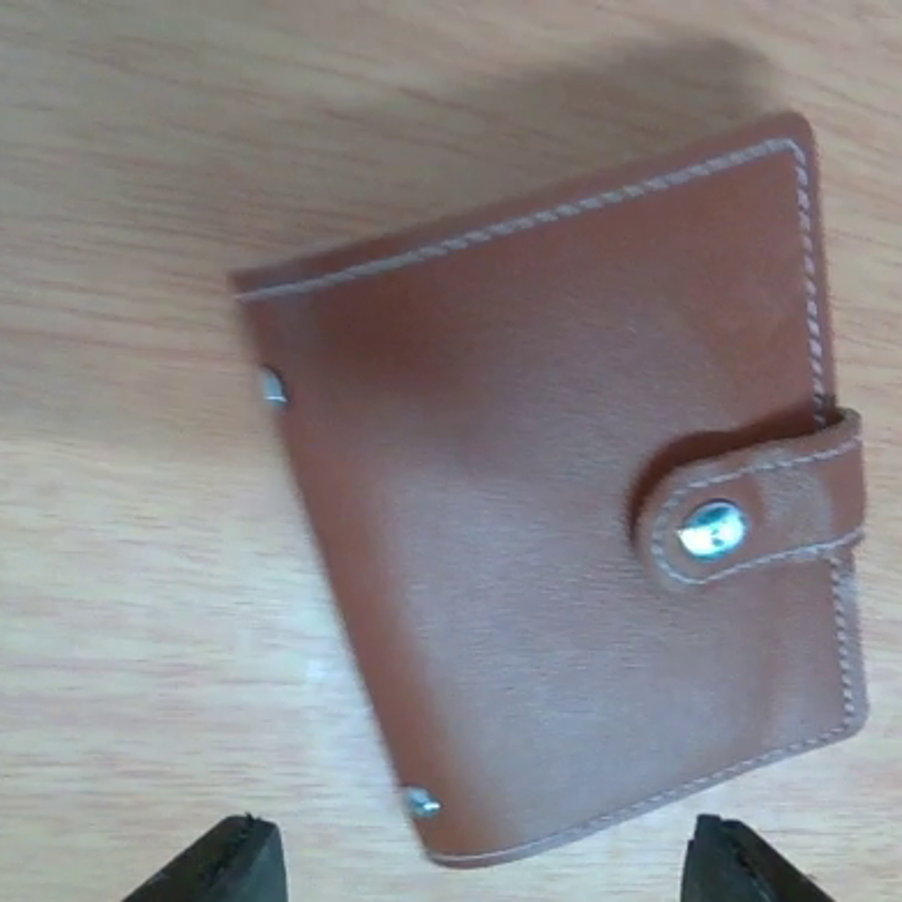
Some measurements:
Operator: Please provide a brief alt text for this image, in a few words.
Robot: Brown snap-closure wallet on a wood-grain surface
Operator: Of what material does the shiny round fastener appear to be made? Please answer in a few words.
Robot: Silver-coloured metal
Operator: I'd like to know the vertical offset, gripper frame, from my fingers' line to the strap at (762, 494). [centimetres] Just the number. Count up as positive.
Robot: 2.1
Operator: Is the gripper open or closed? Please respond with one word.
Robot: Open
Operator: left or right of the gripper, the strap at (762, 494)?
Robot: right
